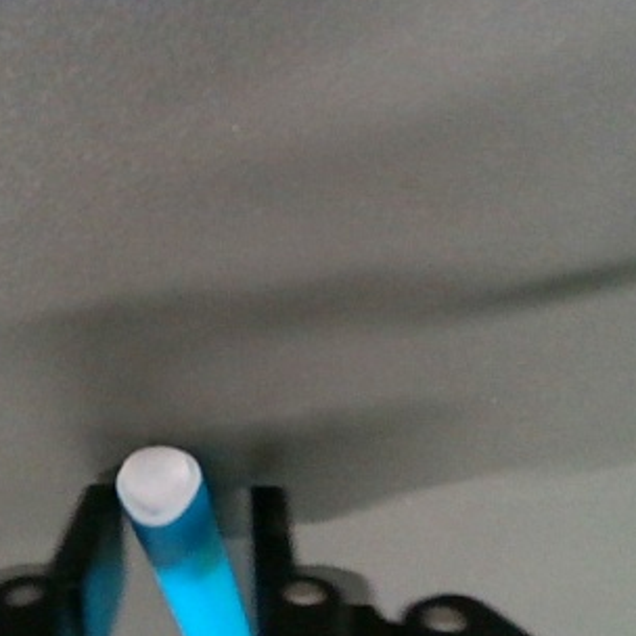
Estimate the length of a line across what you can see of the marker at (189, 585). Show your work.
True size ≈ 1.3 cm
Endpoints: (164, 597), (233, 567)
Size in the image = √((233 − 164)² + (597 − 567)²) = 75 px
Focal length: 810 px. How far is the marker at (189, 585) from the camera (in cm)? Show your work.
Depth = focal length × true size / size in the image = 810 × 1.3 / 75 = 14.0 cm
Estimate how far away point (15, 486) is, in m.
0.144
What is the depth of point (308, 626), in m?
0.110
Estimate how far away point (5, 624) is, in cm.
11.2
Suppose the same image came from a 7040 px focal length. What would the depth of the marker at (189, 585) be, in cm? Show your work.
Depth = focal length × true size / size in the image = 7040 × 1.3 / 75 = 122.0 cm
